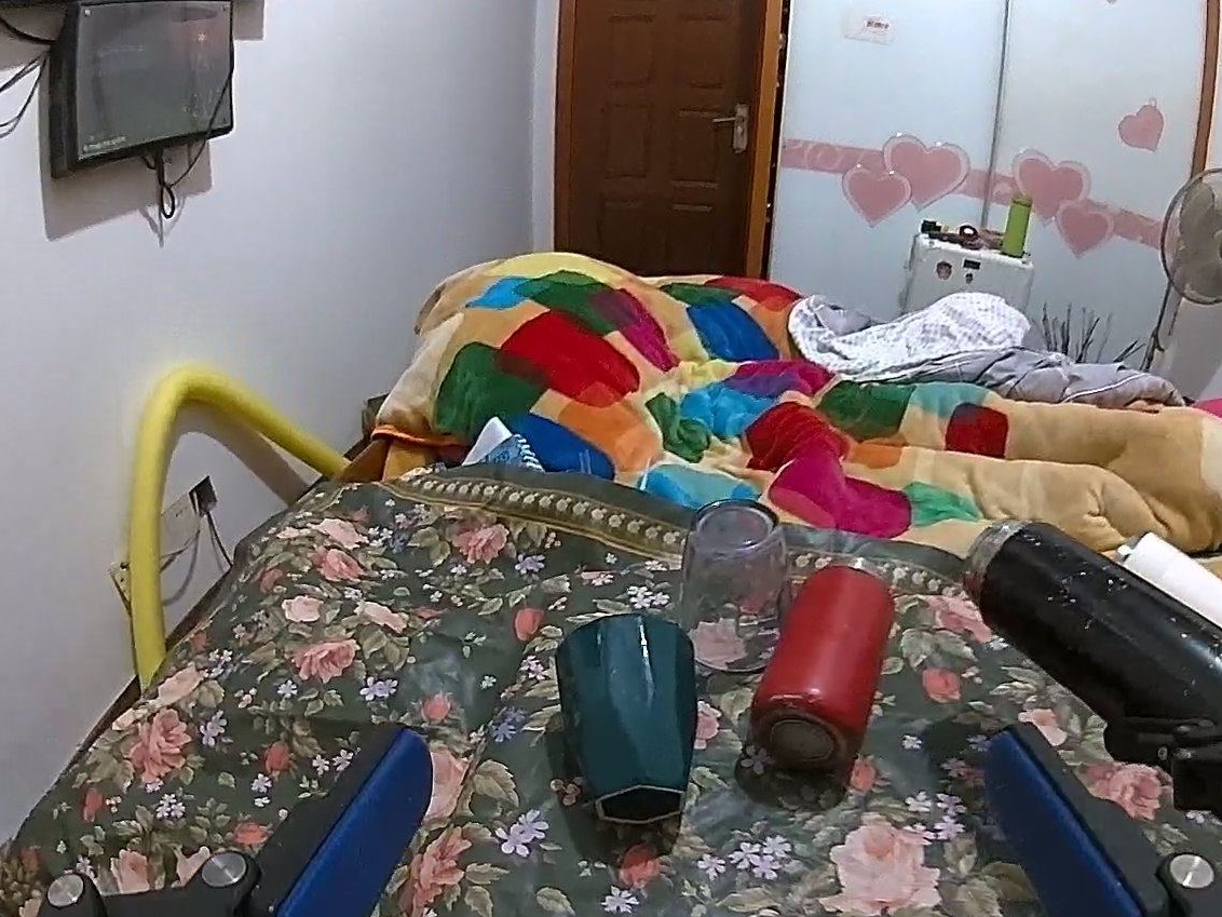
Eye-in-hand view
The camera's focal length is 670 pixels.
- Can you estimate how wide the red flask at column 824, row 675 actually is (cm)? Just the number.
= 5.7
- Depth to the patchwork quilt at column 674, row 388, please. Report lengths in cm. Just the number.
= 88.9
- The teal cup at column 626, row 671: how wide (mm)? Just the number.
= 64
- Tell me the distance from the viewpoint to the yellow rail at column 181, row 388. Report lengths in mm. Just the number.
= 914
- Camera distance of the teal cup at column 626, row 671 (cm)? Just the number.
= 30.9
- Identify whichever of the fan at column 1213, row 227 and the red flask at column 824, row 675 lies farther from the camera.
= fan
